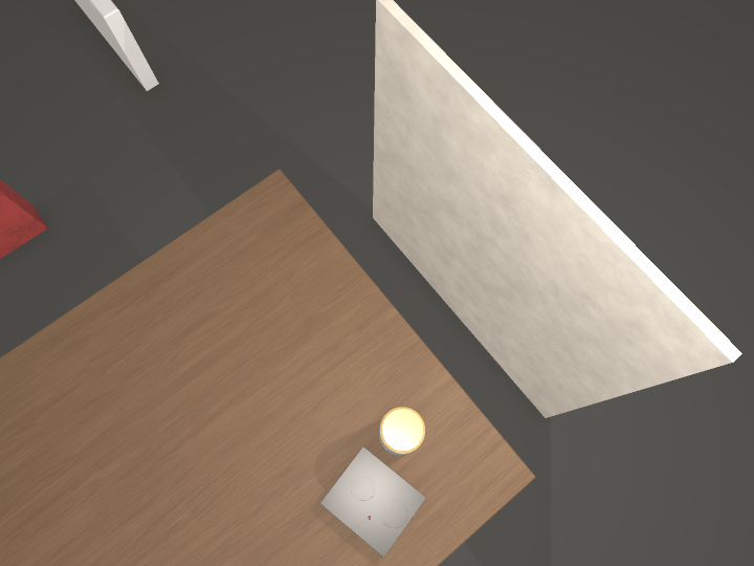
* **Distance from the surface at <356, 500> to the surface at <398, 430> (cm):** 16 cm
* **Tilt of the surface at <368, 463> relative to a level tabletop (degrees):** 0 deg
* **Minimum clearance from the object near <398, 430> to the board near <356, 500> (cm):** 2 cm
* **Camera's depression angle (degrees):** 72 deg
